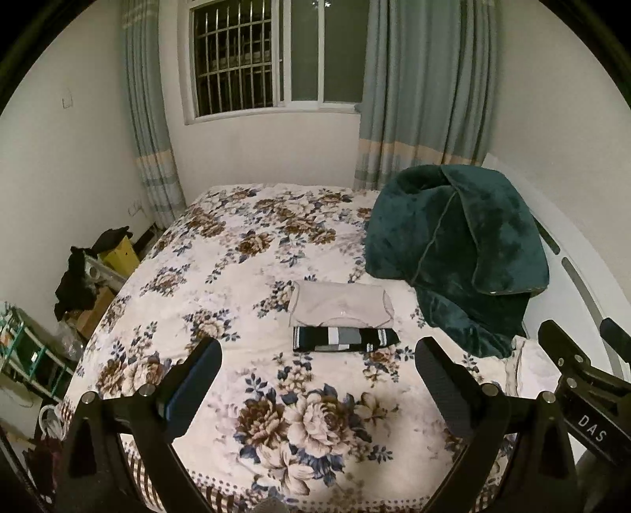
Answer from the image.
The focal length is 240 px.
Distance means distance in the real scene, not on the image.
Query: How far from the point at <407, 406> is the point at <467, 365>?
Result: 0.26 m
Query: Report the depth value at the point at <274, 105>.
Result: 1.44 m
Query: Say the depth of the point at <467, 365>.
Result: 0.65 m
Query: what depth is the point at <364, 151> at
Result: 1.40 m
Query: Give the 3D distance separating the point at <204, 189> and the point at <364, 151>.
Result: 1.31 m
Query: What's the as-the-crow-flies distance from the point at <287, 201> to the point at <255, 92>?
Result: 0.99 m
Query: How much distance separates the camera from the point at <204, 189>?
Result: 1.80 m
